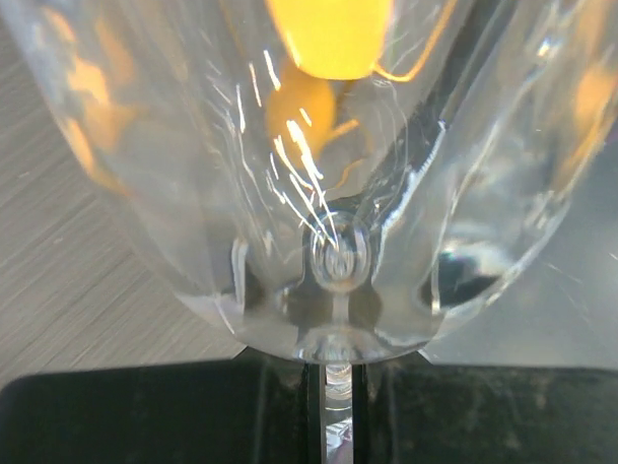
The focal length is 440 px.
* **nearer to lens (the spot at x=420, y=223 / the stem seen at x=338, y=446):** the spot at x=420, y=223
* **nearer to lens (the spot at x=73, y=421 / the spot at x=439, y=347):** the spot at x=73, y=421
* **nearer to lens (the spot at x=72, y=319 / the spot at x=110, y=370):** the spot at x=110, y=370
* **nearer to lens (the spot at x=478, y=208 / the spot at x=259, y=384):** the spot at x=259, y=384
* **d(the stem seen at x=338, y=446, the spot at x=72, y=319):** 0.298 m
